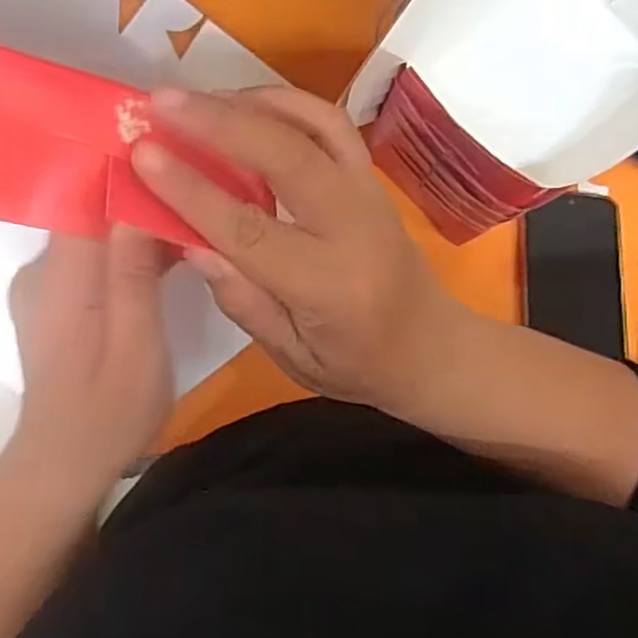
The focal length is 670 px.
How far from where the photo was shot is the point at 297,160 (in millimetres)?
215

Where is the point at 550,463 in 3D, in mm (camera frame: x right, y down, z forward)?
(86, 53, 284)

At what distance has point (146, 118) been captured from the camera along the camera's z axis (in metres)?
0.218

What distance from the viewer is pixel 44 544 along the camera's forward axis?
246mm

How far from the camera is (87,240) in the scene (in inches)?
8.62

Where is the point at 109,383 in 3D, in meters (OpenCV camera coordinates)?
(-0.072, 0.021, 0.226)

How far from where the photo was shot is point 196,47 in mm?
547

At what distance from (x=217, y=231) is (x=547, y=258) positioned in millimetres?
507

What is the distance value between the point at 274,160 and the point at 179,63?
39.3 centimetres

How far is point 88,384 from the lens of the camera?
0.223 metres

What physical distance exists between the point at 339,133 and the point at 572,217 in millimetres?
455

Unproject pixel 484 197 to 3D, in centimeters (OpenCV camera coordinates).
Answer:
(10.8, -8.5, 47.0)

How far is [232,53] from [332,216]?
0.384 m

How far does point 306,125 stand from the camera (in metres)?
0.234

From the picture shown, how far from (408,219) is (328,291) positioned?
15.09 inches

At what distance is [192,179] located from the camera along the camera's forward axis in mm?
211

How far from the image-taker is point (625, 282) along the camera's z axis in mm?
590
